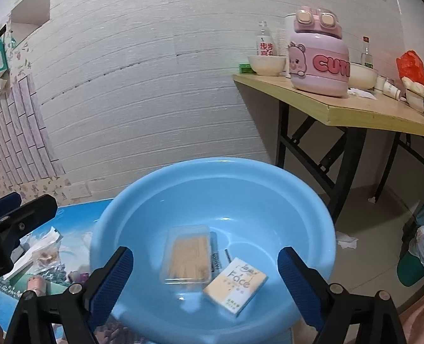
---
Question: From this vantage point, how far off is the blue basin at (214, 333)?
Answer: It's roughly 9.3 cm from the lens.

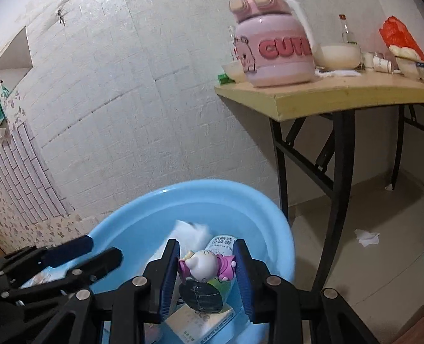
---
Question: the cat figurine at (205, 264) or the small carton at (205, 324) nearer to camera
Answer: The cat figurine is in front.

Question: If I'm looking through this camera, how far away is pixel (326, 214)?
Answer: Pixel (326, 214) sits about 90.4 cm away.

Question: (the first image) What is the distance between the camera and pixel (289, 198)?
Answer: Its depth is about 23.0 cm.

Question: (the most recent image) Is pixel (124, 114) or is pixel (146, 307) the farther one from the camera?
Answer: That's pixel (124, 114).

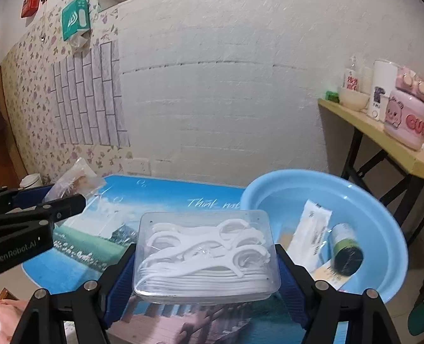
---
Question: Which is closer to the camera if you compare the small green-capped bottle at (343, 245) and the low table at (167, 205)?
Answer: The small green-capped bottle sits closer.

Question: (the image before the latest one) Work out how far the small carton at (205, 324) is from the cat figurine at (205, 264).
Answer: Close to 10.8 cm.

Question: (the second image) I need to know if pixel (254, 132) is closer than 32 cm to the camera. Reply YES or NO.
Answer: NO.

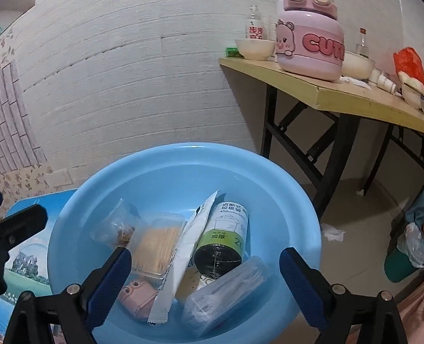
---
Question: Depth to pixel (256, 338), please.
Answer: I'd estimate 7.6 cm.

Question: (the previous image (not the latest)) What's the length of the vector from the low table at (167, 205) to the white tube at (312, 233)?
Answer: Straight line: 27.6 cm.

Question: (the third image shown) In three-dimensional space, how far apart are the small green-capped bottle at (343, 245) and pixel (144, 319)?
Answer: Around 27.4 cm, point to point.

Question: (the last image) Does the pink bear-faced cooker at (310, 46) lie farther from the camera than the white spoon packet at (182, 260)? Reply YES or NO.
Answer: YES.

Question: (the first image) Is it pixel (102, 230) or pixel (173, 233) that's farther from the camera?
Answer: Pixel (173, 233) is the more distant one.

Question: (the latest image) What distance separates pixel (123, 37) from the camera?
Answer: Roughly 52.5 cm from the viewpoint.

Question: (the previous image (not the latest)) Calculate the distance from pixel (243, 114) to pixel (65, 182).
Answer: 73.7 cm or so.

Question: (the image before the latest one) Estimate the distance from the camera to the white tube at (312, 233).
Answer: The depth is 24.6 cm.

